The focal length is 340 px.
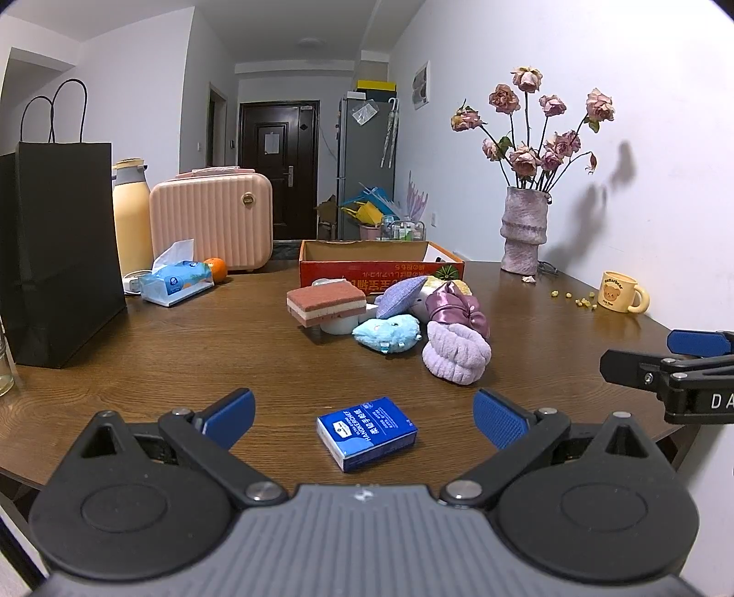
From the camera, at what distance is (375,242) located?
0.864 metres

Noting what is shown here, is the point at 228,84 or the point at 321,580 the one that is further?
the point at 228,84

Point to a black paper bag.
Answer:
(60,257)

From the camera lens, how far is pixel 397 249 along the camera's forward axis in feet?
2.878

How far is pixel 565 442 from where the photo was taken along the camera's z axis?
0.083 meters

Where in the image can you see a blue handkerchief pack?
(367, 432)

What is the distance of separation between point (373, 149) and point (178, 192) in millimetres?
2823

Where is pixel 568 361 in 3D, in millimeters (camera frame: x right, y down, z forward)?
(306, 81, 447)

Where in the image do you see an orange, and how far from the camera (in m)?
(216, 269), 0.705 m

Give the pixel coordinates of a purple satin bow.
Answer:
[457,310]

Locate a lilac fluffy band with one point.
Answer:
(457, 352)

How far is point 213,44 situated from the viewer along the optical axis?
264.9 cm

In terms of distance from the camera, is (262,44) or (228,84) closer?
(262,44)

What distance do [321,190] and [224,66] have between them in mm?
2375

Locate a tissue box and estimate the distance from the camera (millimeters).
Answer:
(177, 283), 587 millimeters

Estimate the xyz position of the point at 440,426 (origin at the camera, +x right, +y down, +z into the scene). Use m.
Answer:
(0.075, 0.120, 0.325)

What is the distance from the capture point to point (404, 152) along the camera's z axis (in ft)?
9.386

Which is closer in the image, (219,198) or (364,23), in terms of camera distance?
(219,198)

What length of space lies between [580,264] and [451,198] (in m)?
1.150

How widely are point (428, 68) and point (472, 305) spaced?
7.772 feet

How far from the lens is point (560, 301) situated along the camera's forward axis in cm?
70.0

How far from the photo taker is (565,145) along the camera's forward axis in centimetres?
67.1

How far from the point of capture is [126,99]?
210.7cm
